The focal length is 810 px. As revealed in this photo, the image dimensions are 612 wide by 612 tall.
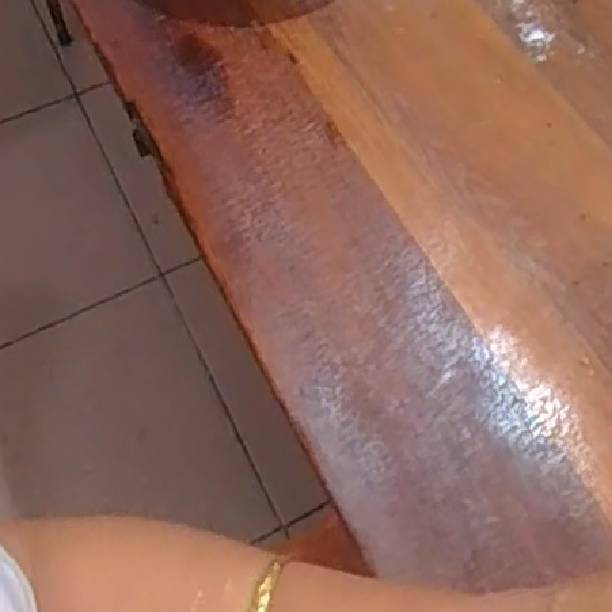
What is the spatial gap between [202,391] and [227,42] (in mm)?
681

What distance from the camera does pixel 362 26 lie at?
60.1cm

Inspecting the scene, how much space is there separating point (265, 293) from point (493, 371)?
0.14 meters

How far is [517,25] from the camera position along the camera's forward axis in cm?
59.6

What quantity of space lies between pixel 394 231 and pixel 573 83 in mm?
185

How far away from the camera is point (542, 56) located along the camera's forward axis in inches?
22.85

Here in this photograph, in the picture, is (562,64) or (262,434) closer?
(562,64)

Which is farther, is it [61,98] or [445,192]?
[61,98]

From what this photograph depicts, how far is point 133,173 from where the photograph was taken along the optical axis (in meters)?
1.36

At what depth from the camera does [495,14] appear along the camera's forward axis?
1.979 ft

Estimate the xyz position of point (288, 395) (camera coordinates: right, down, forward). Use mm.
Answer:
(-10, 47, 470)

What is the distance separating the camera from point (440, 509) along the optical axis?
0.45 metres

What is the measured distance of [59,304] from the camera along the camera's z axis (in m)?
1.24

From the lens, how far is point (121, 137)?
1.41m

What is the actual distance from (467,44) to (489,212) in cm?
15.0

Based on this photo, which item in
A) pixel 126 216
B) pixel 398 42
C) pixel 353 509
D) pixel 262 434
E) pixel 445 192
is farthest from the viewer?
pixel 126 216

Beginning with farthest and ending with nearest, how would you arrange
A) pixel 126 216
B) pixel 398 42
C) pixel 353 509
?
pixel 126 216
pixel 398 42
pixel 353 509

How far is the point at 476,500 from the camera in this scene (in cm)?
45.0

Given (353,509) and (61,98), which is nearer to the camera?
(353,509)

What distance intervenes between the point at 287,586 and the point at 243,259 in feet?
0.74

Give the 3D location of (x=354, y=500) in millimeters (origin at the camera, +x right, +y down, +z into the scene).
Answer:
(26, 98, 447)

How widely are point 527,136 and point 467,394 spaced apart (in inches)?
7.62

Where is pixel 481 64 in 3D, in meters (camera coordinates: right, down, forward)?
(0.130, -0.180, 0.581)
